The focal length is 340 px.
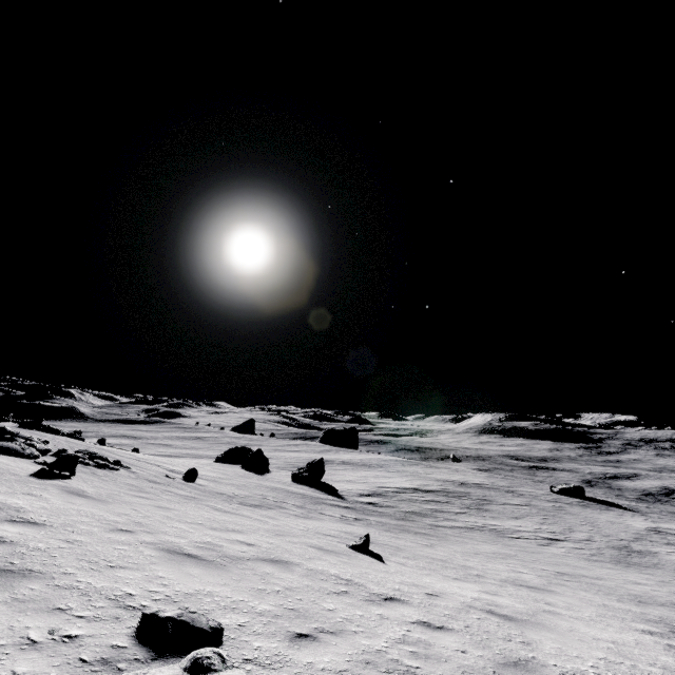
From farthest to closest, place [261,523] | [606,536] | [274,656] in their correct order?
[606,536] → [261,523] → [274,656]

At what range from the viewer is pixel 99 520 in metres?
6.20

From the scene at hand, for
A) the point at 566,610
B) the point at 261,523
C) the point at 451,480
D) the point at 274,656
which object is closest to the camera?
the point at 274,656

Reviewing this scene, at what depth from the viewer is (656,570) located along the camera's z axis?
14.2 m

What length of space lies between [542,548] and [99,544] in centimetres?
1816

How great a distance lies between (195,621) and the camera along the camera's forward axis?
3.14 meters

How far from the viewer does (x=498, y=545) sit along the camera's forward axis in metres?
15.1

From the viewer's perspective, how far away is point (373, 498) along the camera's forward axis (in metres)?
24.3

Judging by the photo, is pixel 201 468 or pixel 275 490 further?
pixel 201 468

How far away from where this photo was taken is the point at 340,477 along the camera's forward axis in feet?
114

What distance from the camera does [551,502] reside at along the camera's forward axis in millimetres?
30141

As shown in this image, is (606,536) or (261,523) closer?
(261,523)

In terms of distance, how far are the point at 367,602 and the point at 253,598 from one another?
2007mm

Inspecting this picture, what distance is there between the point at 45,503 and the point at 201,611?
15.9 ft

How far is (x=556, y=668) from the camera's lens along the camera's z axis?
171 inches

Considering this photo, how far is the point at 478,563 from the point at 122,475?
42.9 feet

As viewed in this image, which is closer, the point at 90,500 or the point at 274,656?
the point at 274,656

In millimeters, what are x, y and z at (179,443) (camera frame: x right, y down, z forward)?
(-34922, 23476, 74750)

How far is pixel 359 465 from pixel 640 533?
3005 centimetres

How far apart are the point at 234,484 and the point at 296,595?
15.7m

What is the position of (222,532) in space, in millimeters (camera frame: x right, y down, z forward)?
(-2644, 4455, 7727)

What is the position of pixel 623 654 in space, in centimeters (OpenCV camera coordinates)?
(466, 516, 549)

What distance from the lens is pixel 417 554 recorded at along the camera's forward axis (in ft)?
36.5
